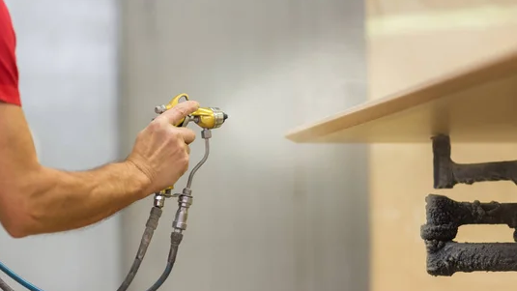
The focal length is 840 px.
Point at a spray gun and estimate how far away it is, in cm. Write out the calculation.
Position in the image: (206, 125)
Opposite edges: (175, 231), (200, 107)
Apparent size = sqrt((200 - 175)^2 + (231 - 107)^2) = 126 px
Real size ≈ 22.9 cm
Distance from the camera = focal length * real size / apparent size = 840 * 22.9 / 126 = 152.7 cm
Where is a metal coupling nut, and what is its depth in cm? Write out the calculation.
Position in the image: (183, 210)
Opposite edges: (178, 229), (187, 189)
Apparent size = sqrt((187 - 178)^2 + (229 - 189)^2) = 41 px
Real size ≈ 7.3 cm
Distance from the camera = focal length * real size / apparent size = 840 * 7.3 / 41 = 149.6 cm
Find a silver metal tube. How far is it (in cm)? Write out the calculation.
Position in the image: (198, 164)
Opposite edges: (187, 187), (208, 137)
Apparent size = sqrt((208 - 187)^2 + (187 - 137)^2) = 54 px
Real size ≈ 9.8 cm
Distance from the camera = focal length * real size / apparent size = 840 * 9.8 / 54 = 152.4 cm
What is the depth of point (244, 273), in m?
1.94
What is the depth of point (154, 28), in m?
1.91
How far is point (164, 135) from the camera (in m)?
1.45
